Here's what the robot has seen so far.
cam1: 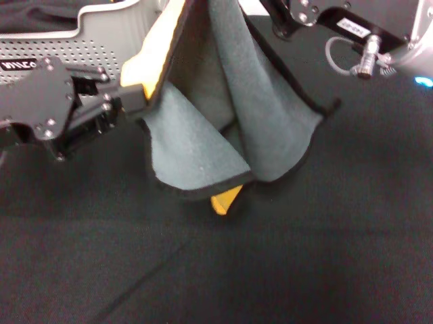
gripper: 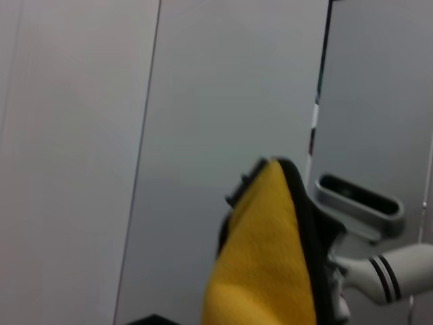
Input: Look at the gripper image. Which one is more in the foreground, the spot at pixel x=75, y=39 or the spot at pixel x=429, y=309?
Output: The spot at pixel x=75, y=39.
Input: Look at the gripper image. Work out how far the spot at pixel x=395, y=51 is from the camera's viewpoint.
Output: 137.6 cm.
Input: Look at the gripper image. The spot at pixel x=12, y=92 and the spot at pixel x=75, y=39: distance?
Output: 16.5 cm.
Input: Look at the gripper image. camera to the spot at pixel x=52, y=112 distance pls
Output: 68.2 cm.
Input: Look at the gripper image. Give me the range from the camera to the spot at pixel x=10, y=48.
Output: 59.9 cm.
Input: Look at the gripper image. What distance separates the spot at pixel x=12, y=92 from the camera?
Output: 60.8 cm.
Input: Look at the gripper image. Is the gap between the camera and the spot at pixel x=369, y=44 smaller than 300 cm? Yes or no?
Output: Yes.
